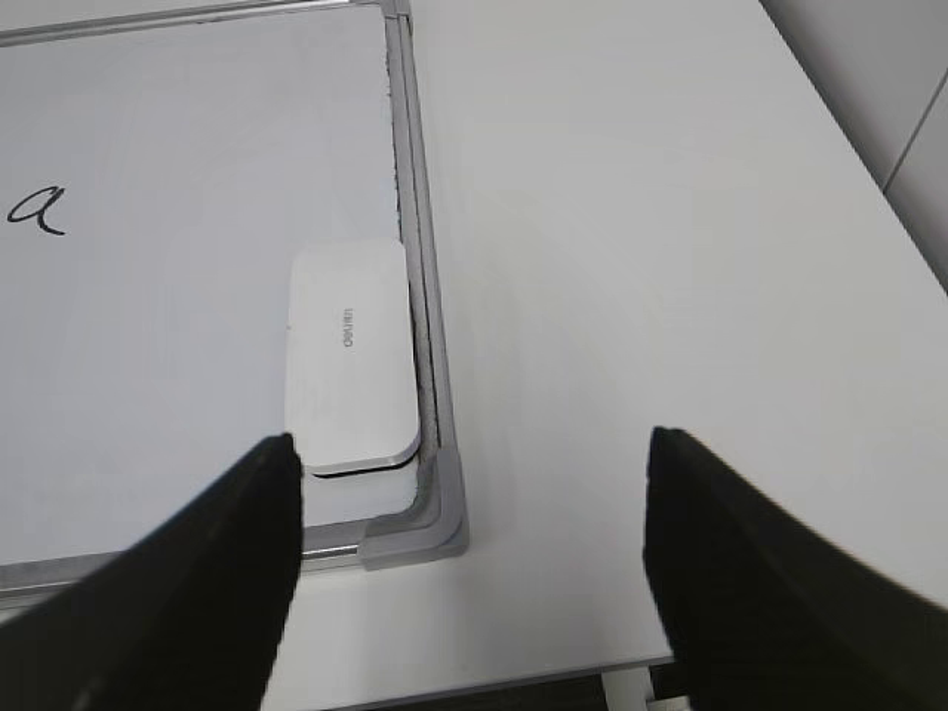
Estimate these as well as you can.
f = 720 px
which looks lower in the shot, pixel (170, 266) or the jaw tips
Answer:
the jaw tips
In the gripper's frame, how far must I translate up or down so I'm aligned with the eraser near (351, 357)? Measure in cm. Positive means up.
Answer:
-9.2
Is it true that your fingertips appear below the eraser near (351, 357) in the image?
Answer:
yes
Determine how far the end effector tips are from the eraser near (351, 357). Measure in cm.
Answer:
25.4
